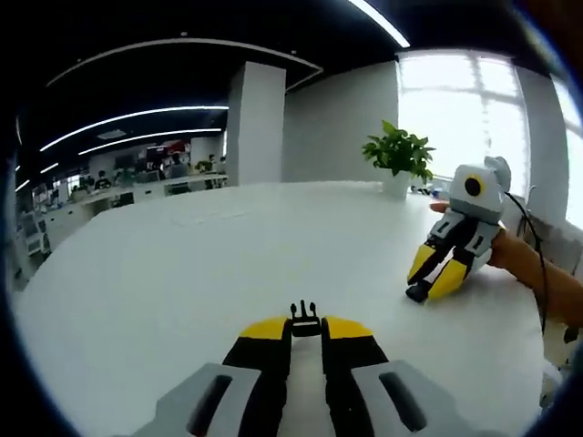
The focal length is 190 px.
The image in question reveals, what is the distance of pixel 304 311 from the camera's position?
120 millimetres

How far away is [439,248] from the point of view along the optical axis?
0.549ft

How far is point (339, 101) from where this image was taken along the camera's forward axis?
234.9 centimetres

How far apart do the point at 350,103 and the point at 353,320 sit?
288.3cm

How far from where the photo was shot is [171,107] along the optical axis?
2.981 metres

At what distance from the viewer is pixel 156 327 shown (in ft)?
0.326

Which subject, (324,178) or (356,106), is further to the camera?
(324,178)

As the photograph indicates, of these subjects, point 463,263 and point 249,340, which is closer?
point 249,340

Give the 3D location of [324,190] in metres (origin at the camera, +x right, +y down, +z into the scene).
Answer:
(0.105, -0.156, 0.782)

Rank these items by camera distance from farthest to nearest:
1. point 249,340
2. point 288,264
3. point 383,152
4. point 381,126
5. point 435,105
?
point 381,126
point 435,105
point 383,152
point 288,264
point 249,340

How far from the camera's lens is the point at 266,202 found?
20.58 inches

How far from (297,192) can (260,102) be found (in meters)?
2.509

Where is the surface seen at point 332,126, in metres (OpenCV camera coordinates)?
(0.488, -1.523, 2.551)

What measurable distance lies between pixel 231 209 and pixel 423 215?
20.57 inches

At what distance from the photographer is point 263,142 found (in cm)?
265.3

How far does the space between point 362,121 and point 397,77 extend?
84.4 centimetres

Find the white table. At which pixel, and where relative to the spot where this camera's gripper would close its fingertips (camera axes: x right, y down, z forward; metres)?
[182,273], offset (-0.120, -0.003, 0.048)

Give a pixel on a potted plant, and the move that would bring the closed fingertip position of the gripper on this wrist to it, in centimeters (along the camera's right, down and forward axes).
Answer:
[399, 153], offset (45.9, -39.3, 62.1)

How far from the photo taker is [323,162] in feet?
9.183
